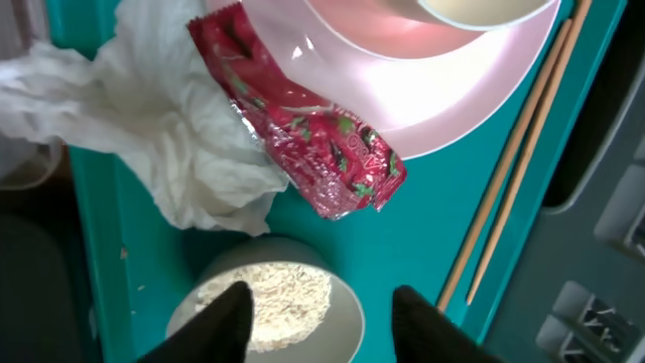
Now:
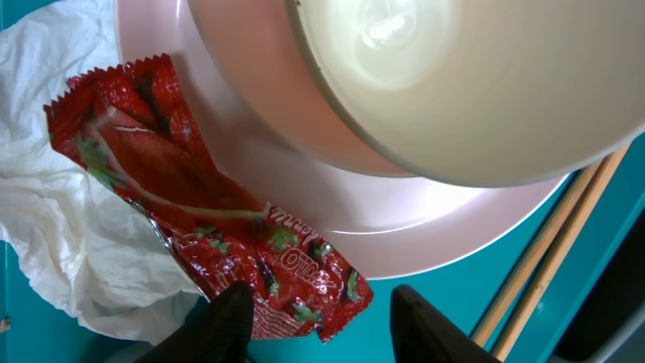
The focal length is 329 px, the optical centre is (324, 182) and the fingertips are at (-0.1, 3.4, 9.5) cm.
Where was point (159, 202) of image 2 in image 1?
[268, 102]
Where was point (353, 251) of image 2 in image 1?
[388, 139]
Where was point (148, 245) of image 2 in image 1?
[238, 157]
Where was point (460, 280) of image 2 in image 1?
[467, 157]
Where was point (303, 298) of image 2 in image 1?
[360, 177]
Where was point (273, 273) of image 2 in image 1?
[342, 153]
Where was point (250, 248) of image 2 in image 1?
[325, 134]
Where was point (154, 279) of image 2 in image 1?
[244, 185]
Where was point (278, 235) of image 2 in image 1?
[343, 123]
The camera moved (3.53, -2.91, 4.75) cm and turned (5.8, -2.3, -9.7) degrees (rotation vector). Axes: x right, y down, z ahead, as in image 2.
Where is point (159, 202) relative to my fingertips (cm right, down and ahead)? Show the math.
In image 1: (268, 102)
Lens distortion: small
Corrected for the turn = (268, 102) rotated by (-5.8, 2.3, 9.7) degrees = (294, 130)
Shift in x = 294 - 159 = 135 px
Pixels from centre = 294 - 324 = -30 px
Depth = (focal length * move right - pixels from centre * move ahead) / shift = (329 * 3.53 - (-30) * 4.75) / 135 = (1161.37 - (-142.5)) / 135 = 1303.87 / 135 = 9.7 cm
Right of the camera = (x - centre x) * depth / focal length = (159 - 324) * 9.7 / 329 = -4.9 cm
Down from the camera = (y - centre y) * depth / focal length = (202 - 182) * 9.7 / 329 = 0.6 cm
From the fingertips = (right, down, depth) - fingertips = (-4.9, 0.6, 9.7) - (-0.1, 3.4, 9.5) = (-4.8, -2.8, 0.2) cm
Would the fingertips close on that exact spot? no
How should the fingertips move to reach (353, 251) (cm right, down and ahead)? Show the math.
In image 1: (388, 139)
Lens distortion: small
Corrected for the turn = (388, 139) rotated by (-5.8, 2.3, 9.7) degrees = (405, 185)
Shift in y = 185 - 251 = -66 px
Pixels from centre = 185 - 182 = 3 px
Depth = (focal length * move down - pixels from centre * move ahead) / shift = (329 * (-2.91) - 3 * 4.75) / (-66) = (-957.39 - 14.25) / (-66) = -971.64 / (-66) = 14.7 cm
Right of the camera = (x - centre x) * depth / focal length = (353 - 324) * 14.7 / 329 = 1.3 cm
Down from the camera = (y - centre y) * depth / focal length = (251 - 182) * 14.7 / 329 = 3.1 cm
From the fingertips = (right, down, depth) - fingertips = (1.3, 3.1, 14.7) - (-0.1, 3.4, 9.5) = (1.4, -0.3, 5.2) cm
Would the fingertips close on that exact spot? no
